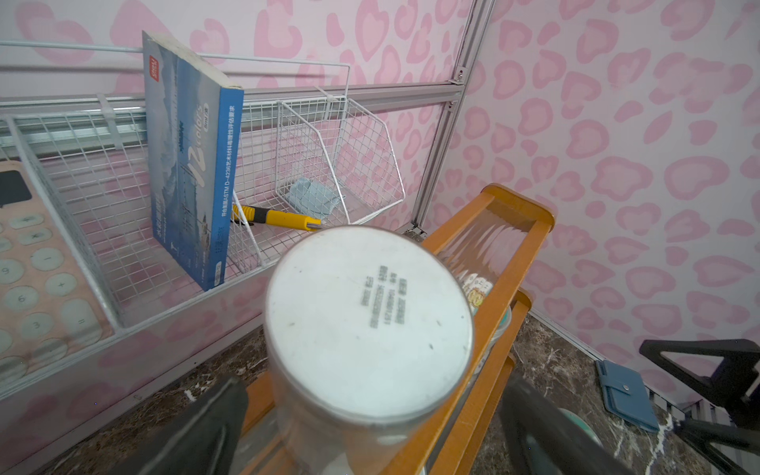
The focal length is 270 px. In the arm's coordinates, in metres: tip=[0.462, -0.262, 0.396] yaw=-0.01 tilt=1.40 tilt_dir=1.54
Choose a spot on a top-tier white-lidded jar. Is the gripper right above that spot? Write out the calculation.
Top-tier white-lidded jar: at (371, 316)
Spot straight below the gripper: (371, 387)
Gap right in the image ~ -0.002 m
Gap up in the image ~ 0.014 m
Image right, in the arm's axes = (cos(yaw), sin(yaw)) = (cos(-0.01), sin(-0.01)) = (1.000, -0.010)
Image up, in the arm's axes = (-sin(yaw), cos(yaw)) = (0.010, 1.000)
Move = gap right * image right + gap up * image up = -0.002 * (1.000, -0.010) + 0.014 * (0.010, 1.000) = (-0.002, 0.014) m
Goal = tip + move = (0.462, -0.262) + (-0.002, 0.014) = (0.460, -0.248) m
Length of the move = sqrt((-0.002)**2 + 0.014**2) = 0.014 m
Lined up (within 0.02 m)? 0.014 < 0.02, so yes
